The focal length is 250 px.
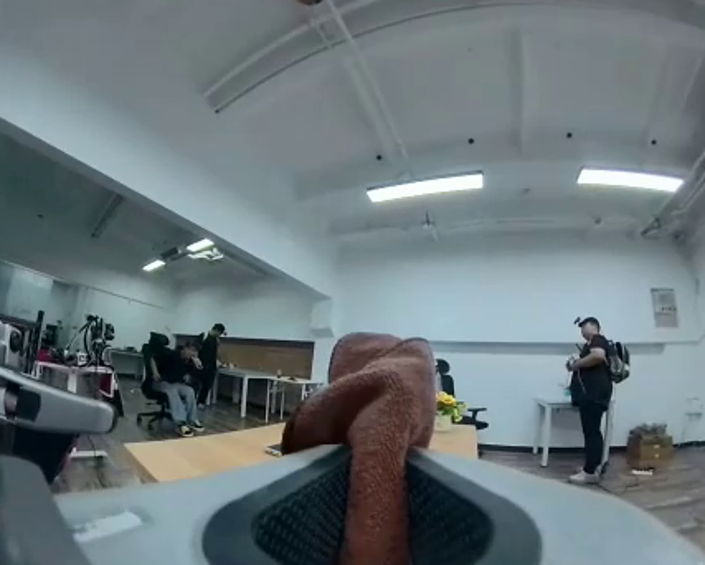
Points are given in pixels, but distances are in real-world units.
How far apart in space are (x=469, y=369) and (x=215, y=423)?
3.655 metres

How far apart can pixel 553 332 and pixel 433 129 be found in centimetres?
281.3

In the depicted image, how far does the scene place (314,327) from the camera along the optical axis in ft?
13.145

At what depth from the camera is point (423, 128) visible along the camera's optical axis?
7.915ft

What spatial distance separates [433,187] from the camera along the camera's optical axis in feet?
7.783

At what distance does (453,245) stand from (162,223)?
17.102 feet

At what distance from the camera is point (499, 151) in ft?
7.567

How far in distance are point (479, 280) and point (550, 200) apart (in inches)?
57.03

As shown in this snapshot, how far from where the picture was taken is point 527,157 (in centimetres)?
215.2

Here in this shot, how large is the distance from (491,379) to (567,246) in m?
2.136

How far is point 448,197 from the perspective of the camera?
3.134 metres

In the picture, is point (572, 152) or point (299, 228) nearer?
point (572, 152)

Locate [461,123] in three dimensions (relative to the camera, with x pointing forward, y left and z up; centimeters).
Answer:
(225.2, -105.7, 167.0)

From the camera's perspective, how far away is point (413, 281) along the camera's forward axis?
365.4cm

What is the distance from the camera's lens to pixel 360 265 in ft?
13.714

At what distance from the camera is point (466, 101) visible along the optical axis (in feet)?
6.651

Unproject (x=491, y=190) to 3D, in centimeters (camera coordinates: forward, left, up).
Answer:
(283.5, -170.6, 121.1)

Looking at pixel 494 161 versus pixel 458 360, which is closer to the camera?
pixel 494 161

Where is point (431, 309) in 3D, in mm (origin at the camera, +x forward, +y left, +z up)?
(3400, -1123, -372)

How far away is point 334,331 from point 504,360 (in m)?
2.559

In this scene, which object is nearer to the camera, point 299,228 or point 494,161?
point 494,161
